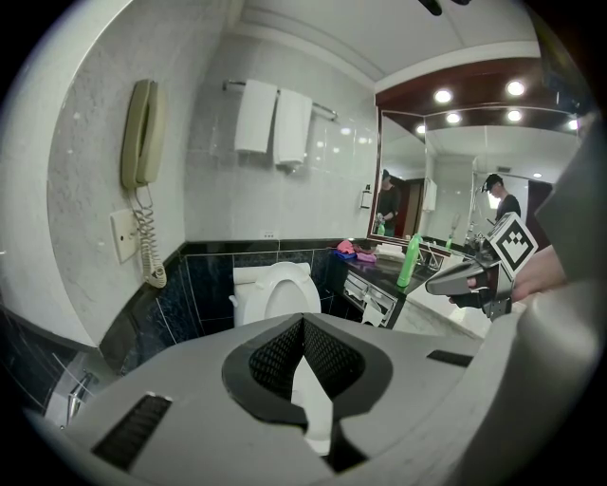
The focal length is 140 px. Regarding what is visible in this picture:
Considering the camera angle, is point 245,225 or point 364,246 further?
point 364,246

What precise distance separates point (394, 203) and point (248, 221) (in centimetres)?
106.7

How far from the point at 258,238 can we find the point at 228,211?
0.652ft

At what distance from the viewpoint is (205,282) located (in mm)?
641

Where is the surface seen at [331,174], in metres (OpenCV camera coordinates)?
(0.173, -0.401, 0.785)

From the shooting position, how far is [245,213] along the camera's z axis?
64.5 cm

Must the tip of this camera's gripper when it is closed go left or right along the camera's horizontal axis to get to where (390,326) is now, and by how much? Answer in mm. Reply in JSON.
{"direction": "right", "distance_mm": 395}

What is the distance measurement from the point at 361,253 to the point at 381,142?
2.810 feet

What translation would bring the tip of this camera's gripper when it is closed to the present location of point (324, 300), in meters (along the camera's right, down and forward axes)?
(0.169, 0.397, 0.944)

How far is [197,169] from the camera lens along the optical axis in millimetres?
497

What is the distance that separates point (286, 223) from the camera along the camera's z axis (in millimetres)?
753

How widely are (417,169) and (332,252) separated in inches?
40.10

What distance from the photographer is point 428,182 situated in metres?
0.84

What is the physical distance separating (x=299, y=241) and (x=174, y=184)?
2.120ft

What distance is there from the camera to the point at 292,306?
0.62 meters

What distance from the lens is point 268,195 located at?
2.198 ft

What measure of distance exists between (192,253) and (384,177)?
132.3cm

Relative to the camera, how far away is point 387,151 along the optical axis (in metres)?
0.91

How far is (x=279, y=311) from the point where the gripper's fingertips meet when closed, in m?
0.57

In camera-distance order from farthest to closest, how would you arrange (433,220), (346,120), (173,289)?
(433,220) > (346,120) > (173,289)

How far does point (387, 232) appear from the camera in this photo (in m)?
1.05

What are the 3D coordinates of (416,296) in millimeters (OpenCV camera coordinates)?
(468, 222, 471)

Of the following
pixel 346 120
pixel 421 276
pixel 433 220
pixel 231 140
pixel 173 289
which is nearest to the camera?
pixel 173 289

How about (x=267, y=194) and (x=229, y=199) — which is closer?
(x=229, y=199)

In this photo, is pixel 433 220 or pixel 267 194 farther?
pixel 433 220

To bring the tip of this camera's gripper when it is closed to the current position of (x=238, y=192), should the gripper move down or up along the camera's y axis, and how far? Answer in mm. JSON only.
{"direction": "up", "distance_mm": 283}

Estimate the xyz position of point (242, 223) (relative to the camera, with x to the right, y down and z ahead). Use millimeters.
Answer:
(-285, -90, 652)
